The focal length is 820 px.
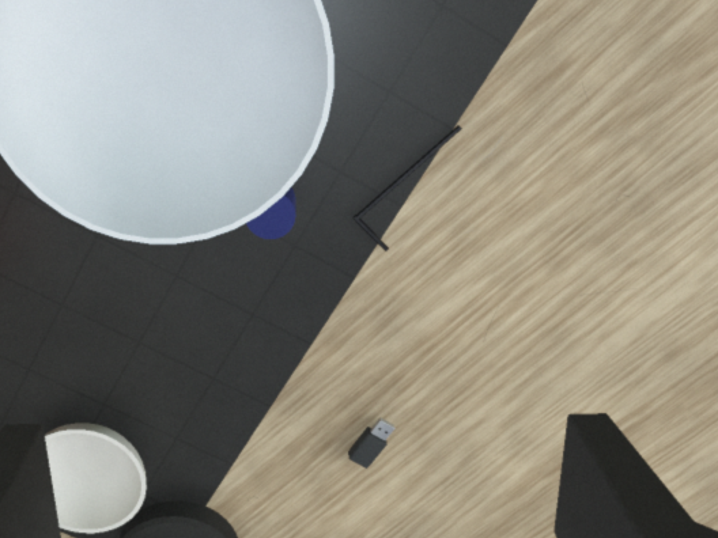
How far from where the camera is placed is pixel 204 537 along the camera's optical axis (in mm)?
568

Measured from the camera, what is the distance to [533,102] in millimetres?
486

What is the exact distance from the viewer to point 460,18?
0.464 m

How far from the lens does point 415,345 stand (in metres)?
0.543

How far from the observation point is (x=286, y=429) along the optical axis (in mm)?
562

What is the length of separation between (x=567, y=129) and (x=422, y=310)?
0.466 ft

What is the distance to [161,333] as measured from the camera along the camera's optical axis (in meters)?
0.526

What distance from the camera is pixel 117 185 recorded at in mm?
450

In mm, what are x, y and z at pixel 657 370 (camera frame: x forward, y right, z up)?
(563, 198, -68)

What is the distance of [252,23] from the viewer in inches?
17.65

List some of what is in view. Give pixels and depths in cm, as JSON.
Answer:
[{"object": "hex key", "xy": [396, 184], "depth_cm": 49.5}, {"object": "cap", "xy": [275, 218], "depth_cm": 47.0}, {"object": "bowl", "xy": [151, 82], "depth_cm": 46.0}, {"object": "USB stick", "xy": [370, 443], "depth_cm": 55.8}]

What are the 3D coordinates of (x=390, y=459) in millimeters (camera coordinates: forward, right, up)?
(577, 22, -134)

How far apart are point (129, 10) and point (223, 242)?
14.7 cm
